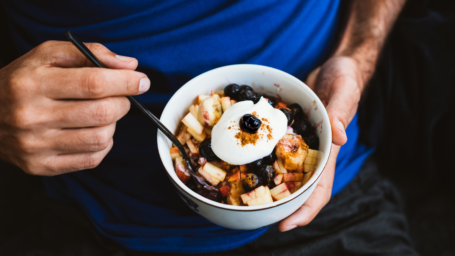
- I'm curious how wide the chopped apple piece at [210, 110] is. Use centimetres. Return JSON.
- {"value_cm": 2.0}
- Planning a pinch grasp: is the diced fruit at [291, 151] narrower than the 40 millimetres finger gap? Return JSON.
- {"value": true}
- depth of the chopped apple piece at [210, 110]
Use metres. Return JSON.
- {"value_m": 0.254}
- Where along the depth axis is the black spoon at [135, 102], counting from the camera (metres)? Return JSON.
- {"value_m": 0.227}
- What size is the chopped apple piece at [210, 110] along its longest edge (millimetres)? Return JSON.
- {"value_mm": 28}
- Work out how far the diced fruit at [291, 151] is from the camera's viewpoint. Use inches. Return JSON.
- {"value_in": 9.4}
